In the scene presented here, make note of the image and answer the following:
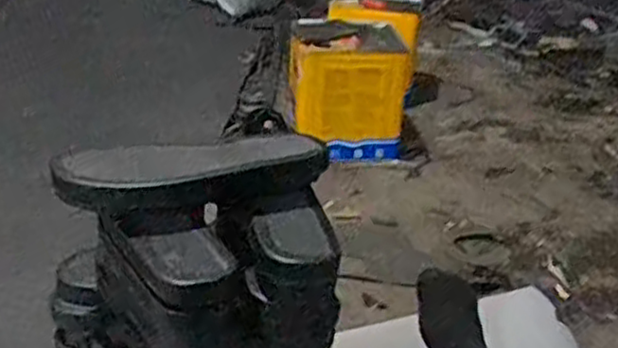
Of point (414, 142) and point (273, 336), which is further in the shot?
point (414, 142)

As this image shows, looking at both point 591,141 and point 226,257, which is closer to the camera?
point 226,257

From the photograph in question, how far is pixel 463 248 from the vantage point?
4.334 ft

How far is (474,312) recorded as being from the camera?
2.899ft

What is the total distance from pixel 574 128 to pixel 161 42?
142.2 cm

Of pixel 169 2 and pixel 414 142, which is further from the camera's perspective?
pixel 169 2

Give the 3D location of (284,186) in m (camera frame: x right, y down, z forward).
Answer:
(-0.022, 0.012, 0.672)

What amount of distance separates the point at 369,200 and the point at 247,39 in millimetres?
1048

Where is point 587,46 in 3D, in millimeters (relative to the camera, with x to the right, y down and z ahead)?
(817, -374, 2170)

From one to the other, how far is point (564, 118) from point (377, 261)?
85.2 cm

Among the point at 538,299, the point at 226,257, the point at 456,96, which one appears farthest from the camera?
the point at 456,96

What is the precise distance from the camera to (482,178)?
5.084 ft

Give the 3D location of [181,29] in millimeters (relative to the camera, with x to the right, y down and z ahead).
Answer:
(-426, -482, 2482)

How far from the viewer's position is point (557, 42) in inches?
87.82

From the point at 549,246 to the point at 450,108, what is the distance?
24.25 inches

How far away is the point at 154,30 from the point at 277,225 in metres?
2.02

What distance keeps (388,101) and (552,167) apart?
13.85 inches

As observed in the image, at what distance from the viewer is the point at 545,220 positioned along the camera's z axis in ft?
4.63

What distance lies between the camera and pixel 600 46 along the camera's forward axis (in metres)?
2.16

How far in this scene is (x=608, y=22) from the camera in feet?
8.10

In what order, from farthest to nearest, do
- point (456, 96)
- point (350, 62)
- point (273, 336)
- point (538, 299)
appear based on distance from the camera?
point (456, 96), point (350, 62), point (538, 299), point (273, 336)

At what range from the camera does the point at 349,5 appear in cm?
170.3

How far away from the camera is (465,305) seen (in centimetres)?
86.7
